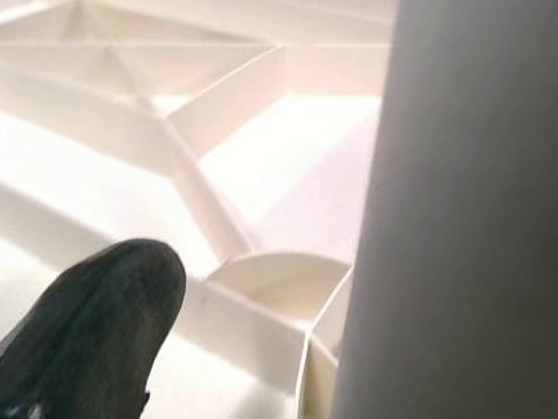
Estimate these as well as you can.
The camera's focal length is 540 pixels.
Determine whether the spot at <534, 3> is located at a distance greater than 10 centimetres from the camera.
No.
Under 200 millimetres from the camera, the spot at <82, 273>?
Yes.
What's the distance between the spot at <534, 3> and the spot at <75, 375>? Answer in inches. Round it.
Approximately 3 inches.
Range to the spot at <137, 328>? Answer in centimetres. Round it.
Approximately 8 centimetres.
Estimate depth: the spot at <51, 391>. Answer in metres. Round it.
Approximately 0.06 metres.
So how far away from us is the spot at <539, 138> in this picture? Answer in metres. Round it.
Approximately 0.05 metres.
